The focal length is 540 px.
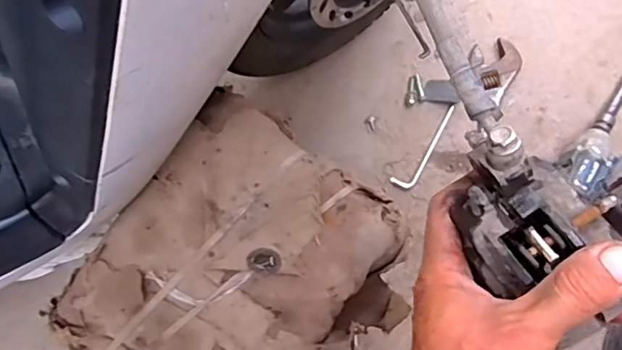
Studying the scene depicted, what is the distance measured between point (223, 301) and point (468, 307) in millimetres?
244

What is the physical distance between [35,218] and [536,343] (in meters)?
0.325

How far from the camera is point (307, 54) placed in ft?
2.227

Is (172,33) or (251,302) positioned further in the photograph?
(251,302)

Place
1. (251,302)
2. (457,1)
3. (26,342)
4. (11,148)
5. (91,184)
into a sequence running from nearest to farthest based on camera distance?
1. (91,184)
2. (11,148)
3. (251,302)
4. (26,342)
5. (457,1)

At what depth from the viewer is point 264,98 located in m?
0.738

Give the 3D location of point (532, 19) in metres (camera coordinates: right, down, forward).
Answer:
(0.321, -0.225, 0.776)

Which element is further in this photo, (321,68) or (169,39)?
(321,68)

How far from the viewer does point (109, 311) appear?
0.436m

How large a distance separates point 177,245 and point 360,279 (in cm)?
16.0

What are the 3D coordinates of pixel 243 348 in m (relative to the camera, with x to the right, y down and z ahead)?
(-0.056, 0.142, 0.440)

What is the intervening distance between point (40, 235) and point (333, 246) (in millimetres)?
226

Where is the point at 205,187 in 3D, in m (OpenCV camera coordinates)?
(-0.091, 0.011, 0.461)

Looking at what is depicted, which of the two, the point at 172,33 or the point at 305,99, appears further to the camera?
the point at 305,99

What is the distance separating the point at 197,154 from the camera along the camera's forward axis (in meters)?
0.473

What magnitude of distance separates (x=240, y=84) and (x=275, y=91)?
0.168 feet

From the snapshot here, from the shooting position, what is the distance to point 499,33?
769 millimetres

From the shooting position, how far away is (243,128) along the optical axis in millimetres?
484

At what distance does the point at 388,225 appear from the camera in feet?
1.550

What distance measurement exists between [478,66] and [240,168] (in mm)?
424

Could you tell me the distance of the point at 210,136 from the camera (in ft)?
1.578

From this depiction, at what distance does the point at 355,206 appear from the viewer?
1.523 feet

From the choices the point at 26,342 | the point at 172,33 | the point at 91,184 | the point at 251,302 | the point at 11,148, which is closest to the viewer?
the point at 172,33
